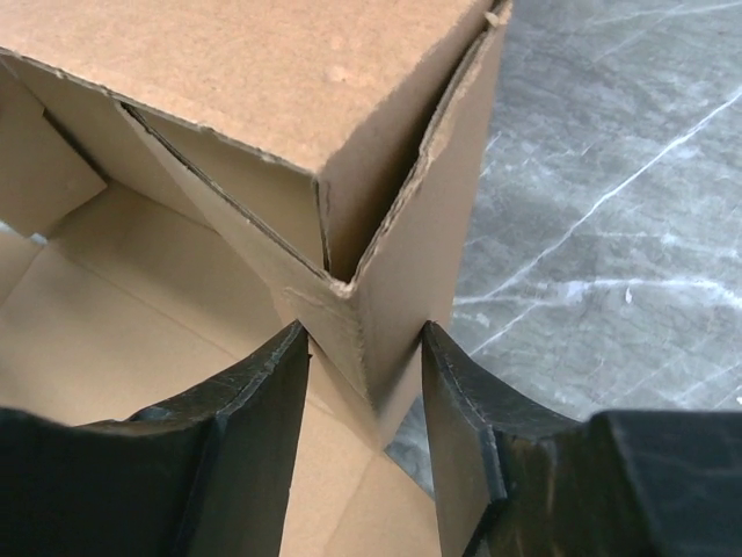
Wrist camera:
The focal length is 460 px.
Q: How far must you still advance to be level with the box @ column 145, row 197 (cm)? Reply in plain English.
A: Counting only the direction the gripper points, the box @ column 145, row 197 is ahead of the jaw tips by 15.1 centimeters.
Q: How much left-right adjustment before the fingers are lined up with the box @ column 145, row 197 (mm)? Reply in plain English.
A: The side offset from the fingertips to the box @ column 145, row 197 works out to 152 millimeters to the left.
